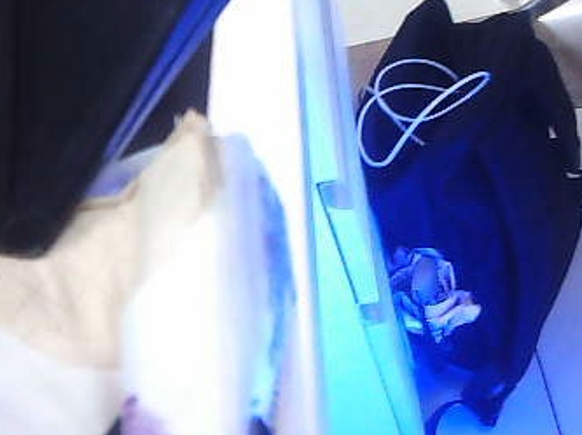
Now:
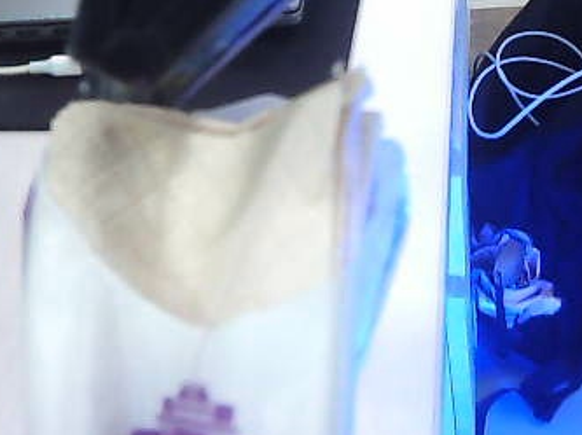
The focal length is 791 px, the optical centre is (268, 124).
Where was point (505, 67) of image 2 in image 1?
[385, 96]
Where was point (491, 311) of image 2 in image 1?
[419, 330]
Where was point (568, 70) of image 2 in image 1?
[440, 90]
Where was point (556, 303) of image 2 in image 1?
[476, 309]
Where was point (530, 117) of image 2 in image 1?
[414, 139]
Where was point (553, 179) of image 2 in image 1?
[446, 193]
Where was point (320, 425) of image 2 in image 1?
moved
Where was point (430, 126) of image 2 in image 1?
[284, 172]
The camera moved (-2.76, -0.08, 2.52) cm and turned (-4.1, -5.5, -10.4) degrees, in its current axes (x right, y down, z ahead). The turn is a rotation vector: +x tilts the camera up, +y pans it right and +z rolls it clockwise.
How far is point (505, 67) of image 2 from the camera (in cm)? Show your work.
In image 1: (385, 96)
Lens distortion: small
Corrected for the turn = (385, 96) rotated by (4.1, 5.5, 10.4) degrees = (473, 67)
Parallax in x = 473 - 505 = -32 px
Pixels from centre = 473 - 268 = 205 px
Depth = (focal length × move right - pixels from centre × move ahead) / parallax = (791 × (-2.76) - 205 × 2.52) / (-32) = (-2183.16 - 516.6) / (-32) = -2699.76 / (-32) = 84.4 cm
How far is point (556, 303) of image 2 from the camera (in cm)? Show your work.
In image 1: (476, 309)
Lens distortion: small
Corrected for the turn = (476, 309) rotated by (4.1, 5.5, 10.4) degrees = (522, 296)
Parallax in x = 522 - 556 = -34 px
Pixels from centre = 522 - 268 = 254 px
Depth = (focal length × move right - pixels from centre × move ahead) / parallax = (791 × (-2.76) - 254 × 2.52) / (-34) = (-2183.16 - 640.08) / (-34) = -2823.24 / (-34) = 83.0 cm
